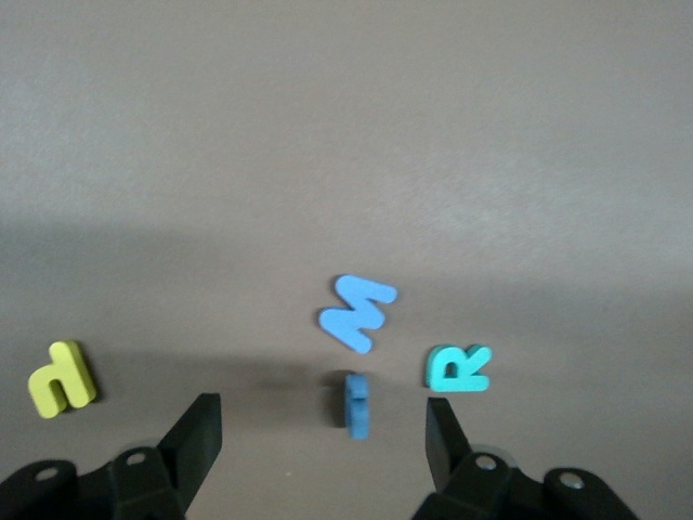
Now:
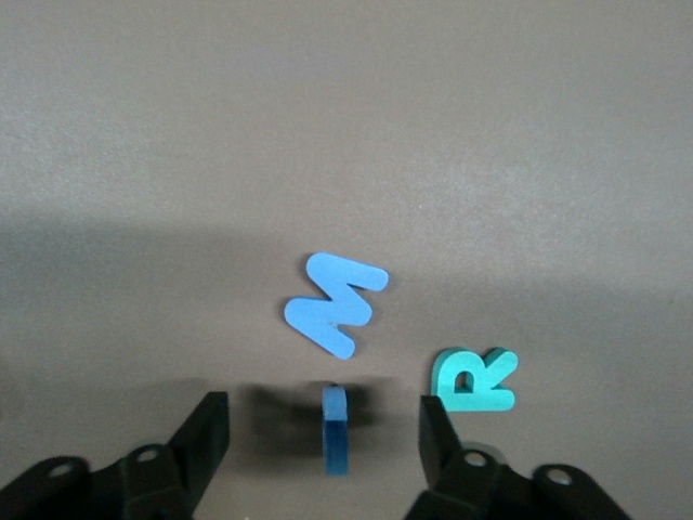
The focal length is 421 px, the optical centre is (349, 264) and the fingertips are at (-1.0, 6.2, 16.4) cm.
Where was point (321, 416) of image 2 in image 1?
[344, 396]
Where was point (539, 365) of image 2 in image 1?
[508, 356]
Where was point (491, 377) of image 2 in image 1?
[471, 366]
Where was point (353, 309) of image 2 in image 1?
[370, 316]
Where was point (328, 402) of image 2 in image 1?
[350, 386]
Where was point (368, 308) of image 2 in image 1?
[381, 315]
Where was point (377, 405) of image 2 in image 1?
[386, 388]
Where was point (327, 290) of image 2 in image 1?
[351, 303]
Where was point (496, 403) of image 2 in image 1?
[474, 385]
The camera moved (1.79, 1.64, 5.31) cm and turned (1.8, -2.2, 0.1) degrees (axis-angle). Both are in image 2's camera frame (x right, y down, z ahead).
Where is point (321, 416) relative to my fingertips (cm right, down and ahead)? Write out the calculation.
Match in image 1: (344, 396)
Lens distortion: small
Without the rotation = (344, 396) rotated by (-1.8, 2.2, -0.1) degrees = (360, 411)
Parallax in x = 360 - 321 = 39 px
Pixels from centre = 360 - 349 = 11 px
Depth = (focal length · move right - pixels from centre · move ahead) / parallax = (421 · 1.79 - 11 · 5.31) / 39 = (753.59 - 58.41) / 39 = 695.18 / 39 = 17.8 cm
Right of the camera = (x - centre x) · depth / focal length = (321 - 349) · 17.8 / 421 = -1.2 cm
Down from the camera = (y - centre y) · depth / focal length = (416 - 264) · 17.8 / 421 = 6.4 cm
Offset = (right, down, depth) - fingertips = (-1.2, 6.4, 17.8) - (-1.0, 6.2, 16.4) = (-0.2, 0.2, 1.4) cm
Between the fingers? maybe
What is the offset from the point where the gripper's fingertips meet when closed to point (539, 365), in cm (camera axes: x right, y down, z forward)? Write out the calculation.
Match in image 1: (508, 356)
Lens distortion: small
Without the rotation = (508, 356) rotated by (-1.8, 2.2, -0.1) degrees = (528, 371)
Parallax in x = 528 - 539 = -11 px
Pixels from centre = 528 - 349 = 179 px
Depth = (focal length · move right - pixels from centre · move ahead) / parallax = (421 · 1.79 - 179 · 5.31) / (-11) = (753.59 - 950.49) / (-11) = -196.9 / (-11) = 17.9 cm
Right of the camera = (x - centre x) · depth / focal length = (539 - 349) · 17.9 / 421 = 8.1 cm
Down from the camera = (y - centre y) · depth / focal length = (365 - 264) · 17.9 / 421 = 4.3 cm
Offset = (right, down, depth) - fingertips = (8.1, 4.3, 17.9) - (-1.0, 6.2, 16.4) = (9.1, -1.9, 1.5) cm
Between the fingers? no
